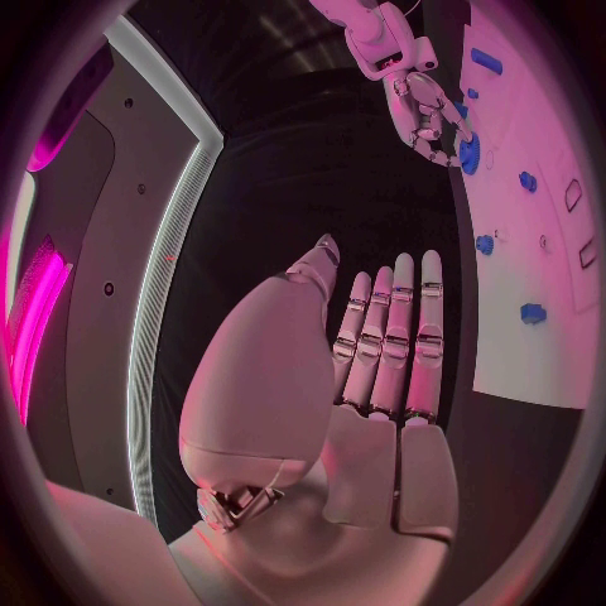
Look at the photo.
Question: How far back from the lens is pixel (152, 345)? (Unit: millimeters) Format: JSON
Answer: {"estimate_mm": 960}

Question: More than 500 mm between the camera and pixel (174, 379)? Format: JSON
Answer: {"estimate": true}

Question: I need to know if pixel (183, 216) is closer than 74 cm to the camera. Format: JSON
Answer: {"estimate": false}

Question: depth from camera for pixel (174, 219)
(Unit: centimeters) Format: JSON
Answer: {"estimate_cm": 107.8}

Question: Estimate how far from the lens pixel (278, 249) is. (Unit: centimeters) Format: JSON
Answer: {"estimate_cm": 83.4}

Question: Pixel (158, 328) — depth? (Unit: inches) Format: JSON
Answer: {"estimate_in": 39.4}

